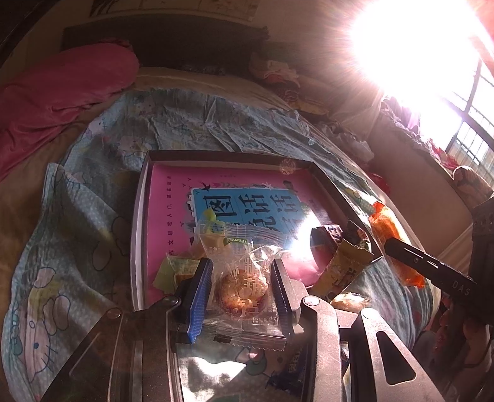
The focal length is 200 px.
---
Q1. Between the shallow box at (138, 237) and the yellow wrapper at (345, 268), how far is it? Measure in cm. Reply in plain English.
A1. A string stretched from the yellow wrapper at (345, 268) to the shallow box at (138, 237) would measure 19.3 centimeters.

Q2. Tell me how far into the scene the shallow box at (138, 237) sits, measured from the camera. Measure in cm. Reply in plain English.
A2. The image puts the shallow box at (138, 237) at a depth of 17.4 centimeters.

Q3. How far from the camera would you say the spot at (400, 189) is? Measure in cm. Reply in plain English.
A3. The spot at (400, 189) appears at a camera distance of 127.2 centimeters.

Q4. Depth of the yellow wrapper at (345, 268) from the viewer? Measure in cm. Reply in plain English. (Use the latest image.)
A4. The image puts the yellow wrapper at (345, 268) at a depth of 13.2 centimeters.

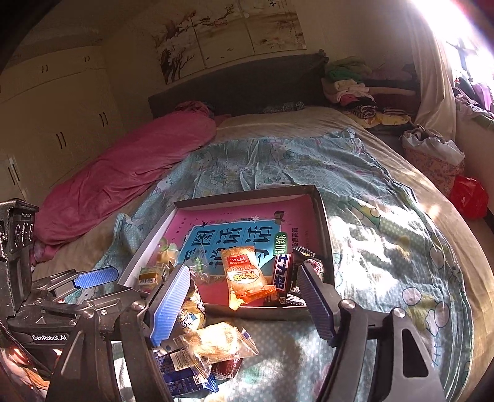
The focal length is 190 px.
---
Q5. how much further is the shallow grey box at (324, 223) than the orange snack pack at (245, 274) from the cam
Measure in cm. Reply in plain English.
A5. The depth gap between the orange snack pack at (245, 274) and the farther shallow grey box at (324, 223) is 5.0 centimeters.

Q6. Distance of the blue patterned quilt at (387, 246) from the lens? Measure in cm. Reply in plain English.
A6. The blue patterned quilt at (387, 246) appears at a camera distance of 20.8 centimeters.

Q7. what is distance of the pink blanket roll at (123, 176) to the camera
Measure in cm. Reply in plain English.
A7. The z-distance from the camera to the pink blanket roll at (123, 176) is 60.8 centimeters.

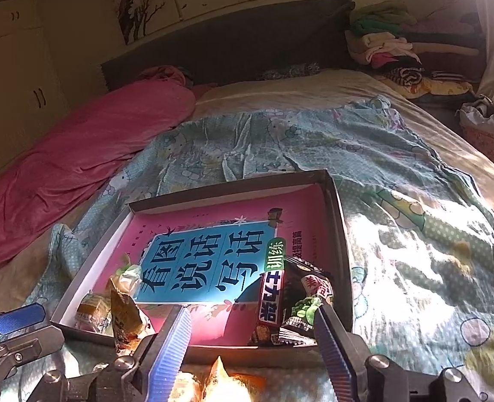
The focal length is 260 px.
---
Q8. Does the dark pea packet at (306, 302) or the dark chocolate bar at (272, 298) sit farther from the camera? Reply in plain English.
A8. Checking the dark pea packet at (306, 302) against the dark chocolate bar at (272, 298), the farther from the camera turns out to be the dark chocolate bar.

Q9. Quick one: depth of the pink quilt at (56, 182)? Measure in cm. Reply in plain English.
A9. The distance between the lens and the pink quilt at (56, 182) is 57.3 centimeters.

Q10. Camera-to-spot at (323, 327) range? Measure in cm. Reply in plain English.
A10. The depth at the spot at (323, 327) is 9.7 centimeters.

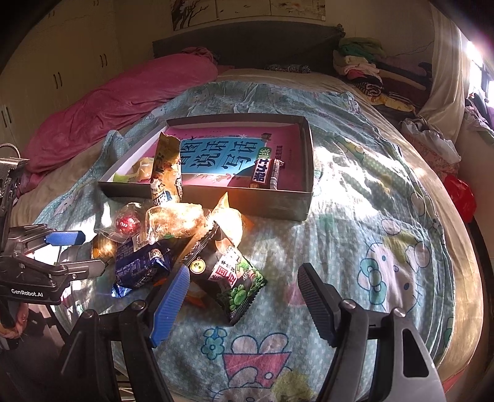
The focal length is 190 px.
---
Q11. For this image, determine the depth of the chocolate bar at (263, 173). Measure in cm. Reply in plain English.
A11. The z-distance from the camera to the chocolate bar at (263, 173) is 20.7 centimeters.

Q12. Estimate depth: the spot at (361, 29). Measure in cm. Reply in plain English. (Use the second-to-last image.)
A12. The range from the camera to the spot at (361, 29) is 128.9 centimeters.

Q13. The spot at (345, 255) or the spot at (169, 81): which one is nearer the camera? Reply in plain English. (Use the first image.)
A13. The nearer to the camera, of the spot at (345, 255) and the spot at (169, 81), is the spot at (345, 255).

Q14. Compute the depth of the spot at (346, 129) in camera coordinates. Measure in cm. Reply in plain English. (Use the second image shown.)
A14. From the lens, the spot at (346, 129) is about 58.0 centimeters away.

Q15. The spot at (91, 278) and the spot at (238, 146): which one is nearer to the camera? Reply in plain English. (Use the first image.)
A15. Of the spot at (91, 278) and the spot at (238, 146), nearest the camera position is the spot at (91, 278).

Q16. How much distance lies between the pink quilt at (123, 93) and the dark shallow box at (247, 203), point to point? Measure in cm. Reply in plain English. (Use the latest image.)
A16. A string stretched from the pink quilt at (123, 93) to the dark shallow box at (247, 203) would measure 74.9 centimeters.

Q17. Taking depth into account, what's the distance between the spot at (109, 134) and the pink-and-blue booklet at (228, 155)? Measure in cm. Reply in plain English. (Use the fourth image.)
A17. The vector from the spot at (109, 134) to the pink-and-blue booklet at (228, 155) has a length of 32.8 centimeters.

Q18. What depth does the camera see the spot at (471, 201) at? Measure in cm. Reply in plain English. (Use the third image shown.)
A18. The image puts the spot at (471, 201) at a depth of 23.4 centimeters.

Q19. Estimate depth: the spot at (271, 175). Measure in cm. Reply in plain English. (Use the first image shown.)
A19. Along the camera's viewing axis, the spot at (271, 175) is 33.9 centimeters out.

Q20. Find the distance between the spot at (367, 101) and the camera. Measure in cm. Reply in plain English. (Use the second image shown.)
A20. The spot at (367, 101) sits 107.8 centimeters from the camera.

